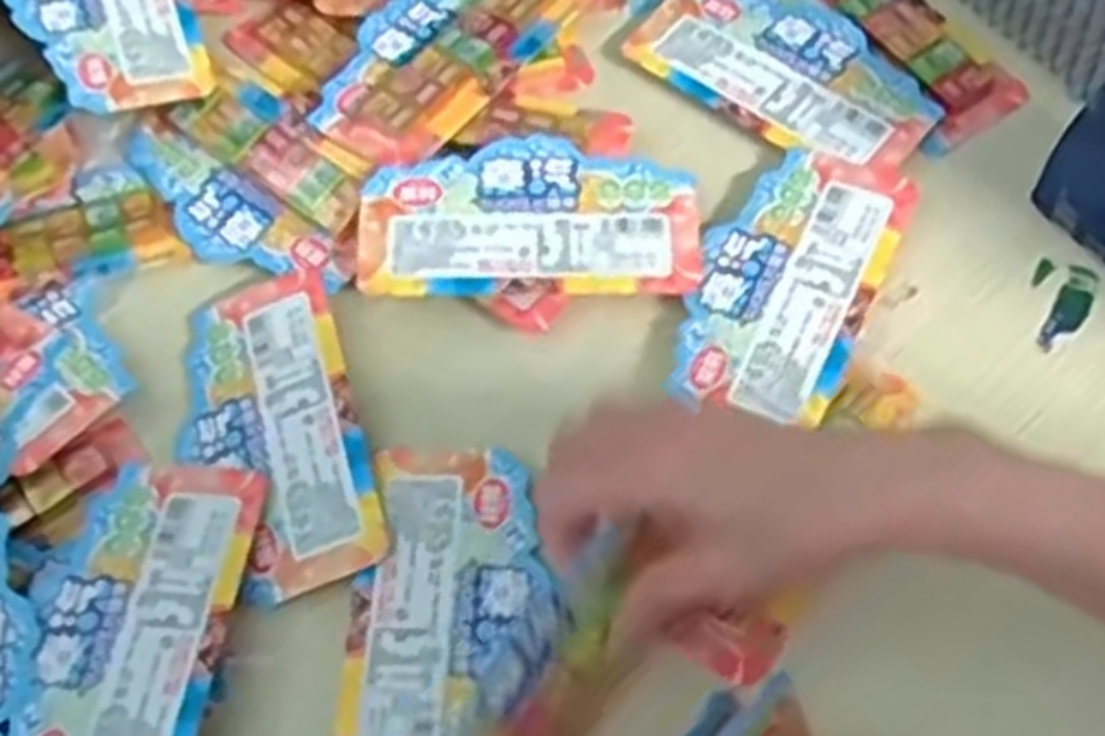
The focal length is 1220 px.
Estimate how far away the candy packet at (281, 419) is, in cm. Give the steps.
Edge pixels: (230, 291), (310, 592)
True span ≈ 12.9 cm
Span in pixels = sqrt((310 - 230)^2 + (592 - 291)^2) = 311 px
Distance = focal length * true span / span in pixels = 1220 * 12.9 / 311 = 50.6 cm
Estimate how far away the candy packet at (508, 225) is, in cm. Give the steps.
Edge pixels: (358, 214), (700, 214)
True span ≈ 15.0 cm
Span in pixels = 700 - 358 = 342 px
Distance = focal length * true span / span in pixels = 1220 * 15.0 / 342 = 53.5 cm
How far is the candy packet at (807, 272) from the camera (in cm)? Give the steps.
Edge pixels: (834, 159), (734, 404)
True span ≈ 11.4 cm
Span in pixels = sqrt((834 - 734)^2 + (404 - 159)^2) = 265 px
Distance = focal length * true span / span in pixels = 1220 * 11.4 / 265 = 52.5 cm
